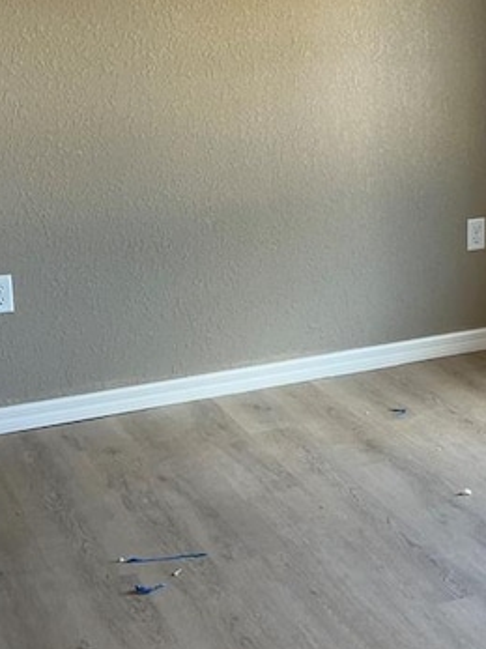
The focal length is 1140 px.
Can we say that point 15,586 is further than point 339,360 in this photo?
No

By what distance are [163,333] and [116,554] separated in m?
1.12

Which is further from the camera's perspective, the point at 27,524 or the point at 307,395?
the point at 307,395

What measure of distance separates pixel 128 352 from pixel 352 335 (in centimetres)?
82

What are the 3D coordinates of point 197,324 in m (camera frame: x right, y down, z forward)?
(-0.15, 0.00, 3.91)

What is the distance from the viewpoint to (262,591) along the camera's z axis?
2.66 metres

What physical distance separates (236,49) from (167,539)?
1.65 meters

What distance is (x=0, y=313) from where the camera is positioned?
3667 mm

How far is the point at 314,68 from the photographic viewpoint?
3.83 m

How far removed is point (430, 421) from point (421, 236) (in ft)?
2.66

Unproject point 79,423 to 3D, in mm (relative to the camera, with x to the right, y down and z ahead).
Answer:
(-522, 317, 3780)

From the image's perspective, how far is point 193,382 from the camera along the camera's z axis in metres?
3.93

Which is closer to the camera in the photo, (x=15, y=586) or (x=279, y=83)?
(x=15, y=586)

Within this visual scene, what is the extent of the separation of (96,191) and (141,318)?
450mm

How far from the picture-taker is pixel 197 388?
12.9ft

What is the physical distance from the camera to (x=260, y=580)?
2.71 m

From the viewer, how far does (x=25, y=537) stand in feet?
9.90

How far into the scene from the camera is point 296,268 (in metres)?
3.98

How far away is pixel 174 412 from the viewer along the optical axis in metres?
3.84

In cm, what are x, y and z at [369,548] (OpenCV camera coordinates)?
(31, 55, 283)

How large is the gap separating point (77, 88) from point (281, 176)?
0.74 m
